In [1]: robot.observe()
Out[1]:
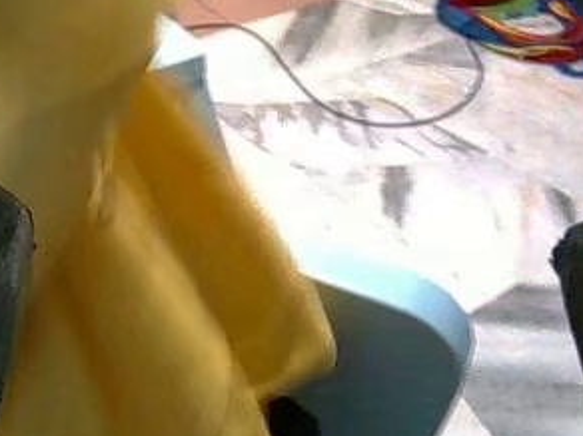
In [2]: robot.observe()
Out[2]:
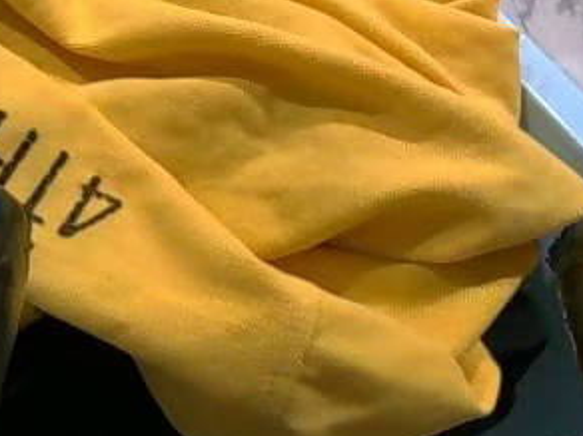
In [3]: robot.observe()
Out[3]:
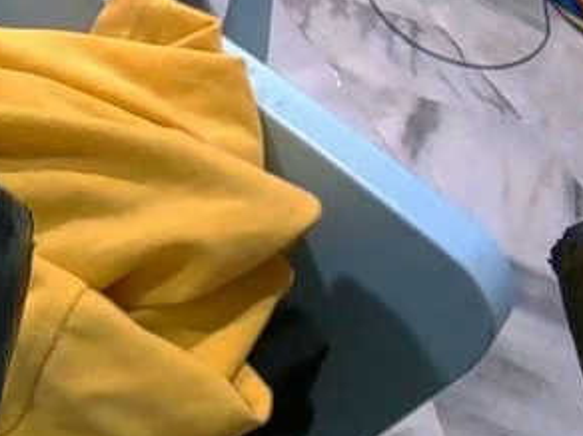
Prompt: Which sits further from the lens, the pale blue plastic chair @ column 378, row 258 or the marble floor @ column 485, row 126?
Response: It's the marble floor.

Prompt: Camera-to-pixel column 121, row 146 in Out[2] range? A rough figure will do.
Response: I'd say 0.2 meters.

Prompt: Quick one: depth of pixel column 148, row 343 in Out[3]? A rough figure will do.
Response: 0.2 meters from the camera.

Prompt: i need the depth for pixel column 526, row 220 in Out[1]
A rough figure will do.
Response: It's about 1.3 meters away.

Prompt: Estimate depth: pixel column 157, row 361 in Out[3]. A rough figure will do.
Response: Pixel column 157, row 361 in Out[3] sits about 0.2 meters away.

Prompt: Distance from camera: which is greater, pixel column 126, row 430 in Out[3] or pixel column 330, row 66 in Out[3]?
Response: It would be pixel column 330, row 66 in Out[3].

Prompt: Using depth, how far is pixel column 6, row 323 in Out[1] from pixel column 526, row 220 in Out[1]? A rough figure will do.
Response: The distance is about 1.3 meters.

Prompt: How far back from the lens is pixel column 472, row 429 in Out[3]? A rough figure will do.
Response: 1.0 meters.

